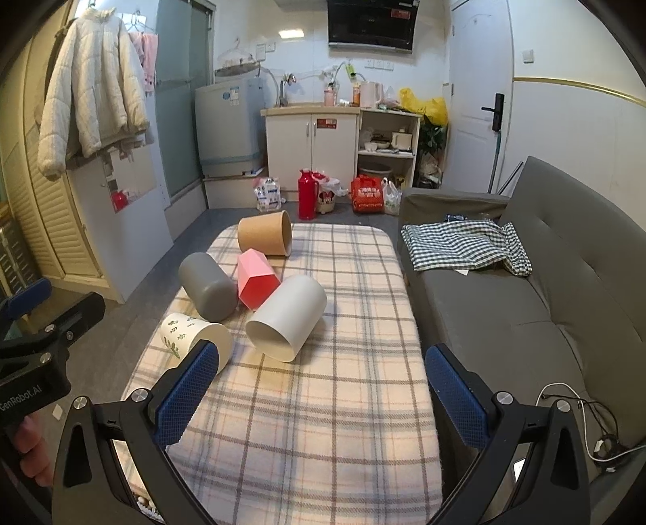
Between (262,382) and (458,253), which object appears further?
(458,253)

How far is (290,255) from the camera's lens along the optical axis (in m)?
0.484

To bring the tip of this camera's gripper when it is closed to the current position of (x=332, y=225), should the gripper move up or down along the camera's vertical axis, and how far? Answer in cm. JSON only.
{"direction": "up", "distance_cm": 14.4}

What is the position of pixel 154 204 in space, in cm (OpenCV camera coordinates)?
(-105.7, -41.9, 125.6)

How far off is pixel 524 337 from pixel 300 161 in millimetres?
1836

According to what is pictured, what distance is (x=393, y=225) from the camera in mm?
1699

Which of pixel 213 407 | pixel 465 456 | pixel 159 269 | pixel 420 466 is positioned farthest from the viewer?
pixel 159 269

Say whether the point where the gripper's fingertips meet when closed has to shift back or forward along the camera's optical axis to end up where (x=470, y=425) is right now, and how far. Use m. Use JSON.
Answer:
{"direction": "back", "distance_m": 0.068}

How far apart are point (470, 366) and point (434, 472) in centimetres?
39.7

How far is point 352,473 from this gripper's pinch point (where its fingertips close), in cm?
17.6

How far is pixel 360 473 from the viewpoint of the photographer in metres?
0.186

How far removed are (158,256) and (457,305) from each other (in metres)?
1.620

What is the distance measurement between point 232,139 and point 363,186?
3.510 ft

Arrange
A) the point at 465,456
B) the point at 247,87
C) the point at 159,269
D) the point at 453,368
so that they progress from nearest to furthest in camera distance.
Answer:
1. the point at 453,368
2. the point at 465,456
3. the point at 159,269
4. the point at 247,87

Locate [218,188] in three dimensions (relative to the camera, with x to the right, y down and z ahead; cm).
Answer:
(-88.3, -69.7, 188.5)

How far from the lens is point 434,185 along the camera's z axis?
6.663ft

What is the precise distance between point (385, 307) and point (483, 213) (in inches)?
37.59

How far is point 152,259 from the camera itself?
128.3cm

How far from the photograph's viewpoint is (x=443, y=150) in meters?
1.834

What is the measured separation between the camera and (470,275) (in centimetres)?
75.8

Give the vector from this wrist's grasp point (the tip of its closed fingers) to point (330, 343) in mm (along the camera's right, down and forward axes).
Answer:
(8, 60, 193)

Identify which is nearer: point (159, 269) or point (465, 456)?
point (465, 456)

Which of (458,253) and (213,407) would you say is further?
(458,253)

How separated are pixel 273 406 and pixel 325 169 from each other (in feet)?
6.117

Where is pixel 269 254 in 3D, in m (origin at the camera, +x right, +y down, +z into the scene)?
(-0.105, -0.032, 0.477)

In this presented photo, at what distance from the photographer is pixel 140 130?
74.8cm

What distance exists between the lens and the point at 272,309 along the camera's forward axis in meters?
0.278
